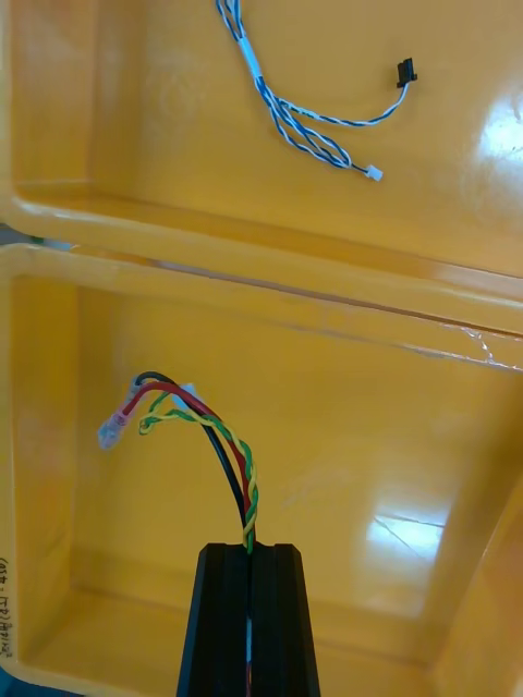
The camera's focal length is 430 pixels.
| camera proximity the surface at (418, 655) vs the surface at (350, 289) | surface at (350, 289) |
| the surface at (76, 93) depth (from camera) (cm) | 22.2 |
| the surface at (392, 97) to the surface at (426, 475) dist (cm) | 23.0 |
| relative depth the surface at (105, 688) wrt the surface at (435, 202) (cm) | 6.2 |
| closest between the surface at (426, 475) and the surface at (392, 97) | surface at (392, 97) |
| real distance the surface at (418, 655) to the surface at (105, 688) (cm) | 24.0 |
